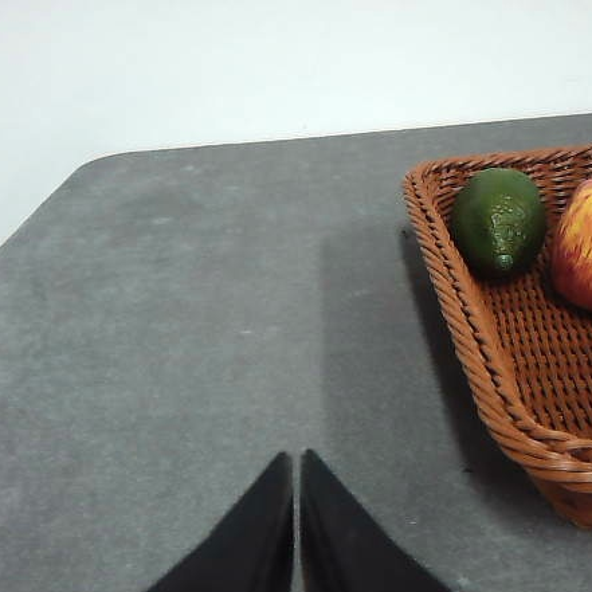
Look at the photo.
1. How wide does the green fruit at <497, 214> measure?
About 5.3 centimetres, judging by the image.
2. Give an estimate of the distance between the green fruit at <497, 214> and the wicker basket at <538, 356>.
The distance is about 8.9 centimetres.
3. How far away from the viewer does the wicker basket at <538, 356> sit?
31.3 centimetres, roughly.
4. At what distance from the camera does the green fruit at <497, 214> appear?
The green fruit at <497, 214> sits about 35.2 centimetres away.
